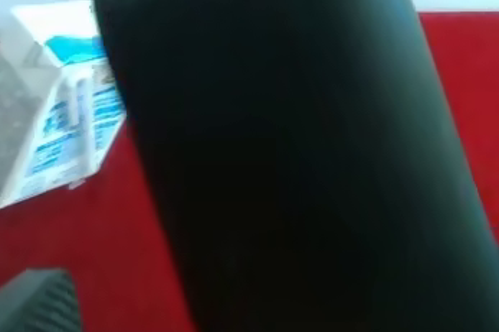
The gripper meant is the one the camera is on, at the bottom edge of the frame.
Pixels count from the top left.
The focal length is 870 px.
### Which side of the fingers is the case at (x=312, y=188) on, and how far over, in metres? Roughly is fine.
left 0.01

